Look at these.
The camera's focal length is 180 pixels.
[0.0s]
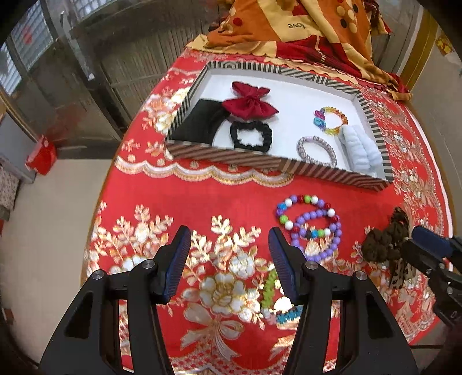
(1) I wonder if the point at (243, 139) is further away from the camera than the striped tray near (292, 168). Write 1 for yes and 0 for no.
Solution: 1
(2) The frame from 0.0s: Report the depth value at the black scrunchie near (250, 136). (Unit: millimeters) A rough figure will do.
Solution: About 248 mm.
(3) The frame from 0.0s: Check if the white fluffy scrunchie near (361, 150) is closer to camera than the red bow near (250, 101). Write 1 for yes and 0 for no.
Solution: 1
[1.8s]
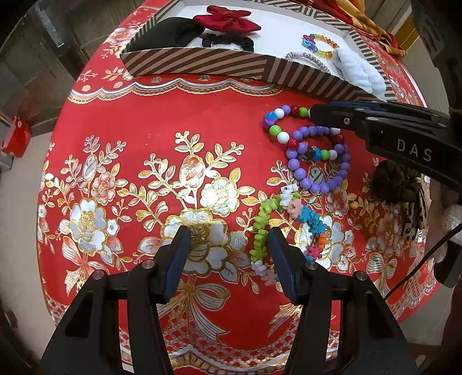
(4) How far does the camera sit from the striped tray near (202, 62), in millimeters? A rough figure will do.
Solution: Roughly 135 mm.
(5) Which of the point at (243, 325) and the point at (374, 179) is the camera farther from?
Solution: That would be the point at (374, 179).
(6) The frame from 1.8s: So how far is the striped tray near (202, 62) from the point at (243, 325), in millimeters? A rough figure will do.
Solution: Straight line: 234 mm.
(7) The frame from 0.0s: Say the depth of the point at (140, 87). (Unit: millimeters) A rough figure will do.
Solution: I'd estimate 816 mm.
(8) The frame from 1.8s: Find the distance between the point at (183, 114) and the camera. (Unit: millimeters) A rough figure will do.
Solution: Around 144 mm.
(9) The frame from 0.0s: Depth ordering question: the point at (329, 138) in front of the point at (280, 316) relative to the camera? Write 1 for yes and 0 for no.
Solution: 0
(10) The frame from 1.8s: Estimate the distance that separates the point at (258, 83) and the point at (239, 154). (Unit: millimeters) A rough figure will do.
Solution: 84 mm
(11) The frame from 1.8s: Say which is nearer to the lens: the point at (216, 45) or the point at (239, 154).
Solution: The nearer one is the point at (239, 154).
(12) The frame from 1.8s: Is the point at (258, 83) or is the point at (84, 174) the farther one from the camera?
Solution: The point at (258, 83) is further.
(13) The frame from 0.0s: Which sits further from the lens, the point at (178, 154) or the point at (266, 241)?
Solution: The point at (178, 154) is the farther one.
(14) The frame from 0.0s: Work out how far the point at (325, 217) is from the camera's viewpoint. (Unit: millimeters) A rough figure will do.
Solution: 196 mm.
